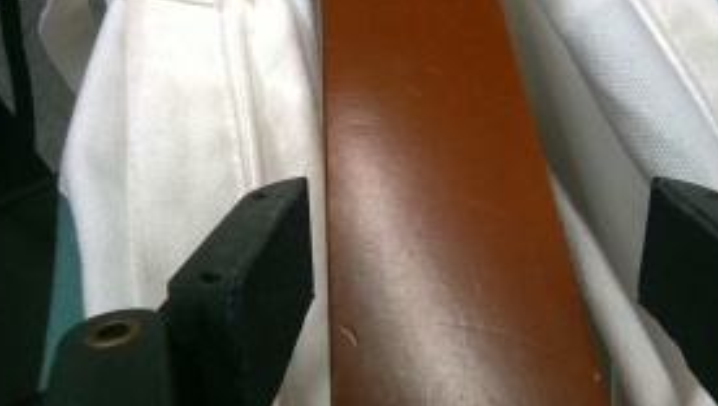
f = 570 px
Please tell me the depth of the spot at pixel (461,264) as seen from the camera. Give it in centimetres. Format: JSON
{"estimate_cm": 11.7}
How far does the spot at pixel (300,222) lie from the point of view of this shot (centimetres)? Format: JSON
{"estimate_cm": 9.5}
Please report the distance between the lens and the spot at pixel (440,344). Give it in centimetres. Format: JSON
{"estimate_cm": 11.1}
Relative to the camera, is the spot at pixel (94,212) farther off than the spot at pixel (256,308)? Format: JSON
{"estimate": true}
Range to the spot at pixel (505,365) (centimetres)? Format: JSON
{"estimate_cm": 10.8}
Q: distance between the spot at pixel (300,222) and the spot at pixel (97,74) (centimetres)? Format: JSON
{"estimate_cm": 9.9}
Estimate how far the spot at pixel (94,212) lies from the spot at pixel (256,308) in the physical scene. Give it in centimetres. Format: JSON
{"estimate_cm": 8.4}
